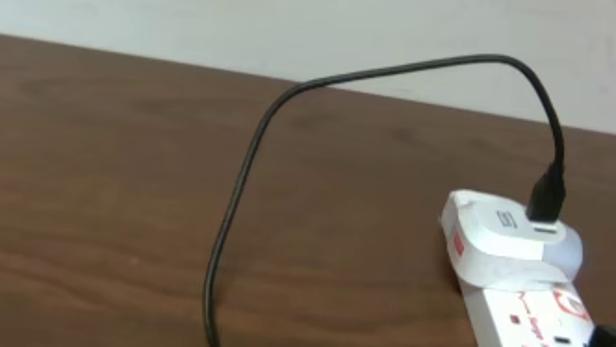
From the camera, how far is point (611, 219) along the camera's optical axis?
1.633 feet

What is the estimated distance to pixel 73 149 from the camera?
444 millimetres

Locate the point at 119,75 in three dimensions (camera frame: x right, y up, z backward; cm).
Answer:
(-18.1, 9.4, -56.5)

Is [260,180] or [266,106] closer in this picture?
[260,180]

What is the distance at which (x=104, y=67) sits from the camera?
0.576 meters

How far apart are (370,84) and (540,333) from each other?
1.144 ft

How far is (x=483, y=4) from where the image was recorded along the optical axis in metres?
0.583

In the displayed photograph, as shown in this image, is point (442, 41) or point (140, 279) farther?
point (442, 41)

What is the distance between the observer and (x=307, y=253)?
39.1cm

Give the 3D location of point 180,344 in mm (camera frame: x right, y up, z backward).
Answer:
(-66, -88, -308)

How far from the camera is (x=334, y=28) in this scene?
595 mm

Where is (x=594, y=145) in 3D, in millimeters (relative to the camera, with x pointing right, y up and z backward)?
(283, 28, -617)

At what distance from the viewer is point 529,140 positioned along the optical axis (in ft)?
1.967

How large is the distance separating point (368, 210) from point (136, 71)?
0.281 metres

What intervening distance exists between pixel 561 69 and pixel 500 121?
0.252ft

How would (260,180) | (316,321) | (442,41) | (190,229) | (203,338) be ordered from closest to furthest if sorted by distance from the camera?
(203,338)
(316,321)
(190,229)
(260,180)
(442,41)

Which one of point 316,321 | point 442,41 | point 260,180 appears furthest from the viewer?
point 442,41

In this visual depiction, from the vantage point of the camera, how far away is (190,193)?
42.2cm

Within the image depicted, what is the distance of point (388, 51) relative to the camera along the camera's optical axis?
606mm

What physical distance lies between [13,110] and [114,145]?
9.7cm

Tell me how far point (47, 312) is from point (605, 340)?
0.287m

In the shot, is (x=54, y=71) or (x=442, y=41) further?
(x=442, y=41)
